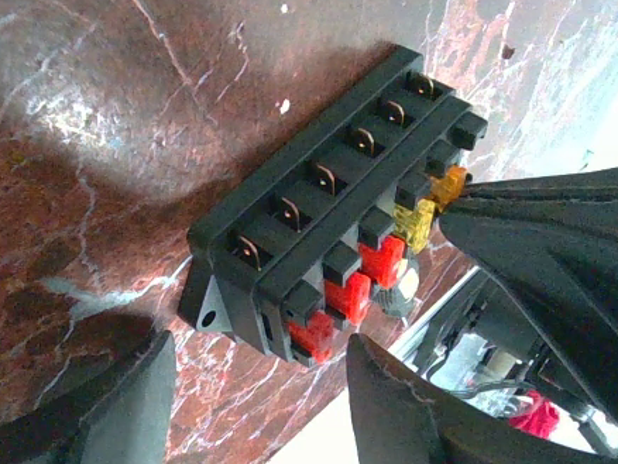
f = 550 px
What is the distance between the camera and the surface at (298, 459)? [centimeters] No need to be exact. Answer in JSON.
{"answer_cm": 32}
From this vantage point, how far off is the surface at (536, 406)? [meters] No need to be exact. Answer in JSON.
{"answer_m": 0.80}
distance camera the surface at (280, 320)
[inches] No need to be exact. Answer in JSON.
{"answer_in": 5}
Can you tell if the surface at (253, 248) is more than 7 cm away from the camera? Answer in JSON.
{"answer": true}
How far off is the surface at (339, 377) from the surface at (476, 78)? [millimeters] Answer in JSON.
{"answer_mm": 167}
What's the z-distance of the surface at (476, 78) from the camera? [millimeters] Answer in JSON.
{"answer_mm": 241}
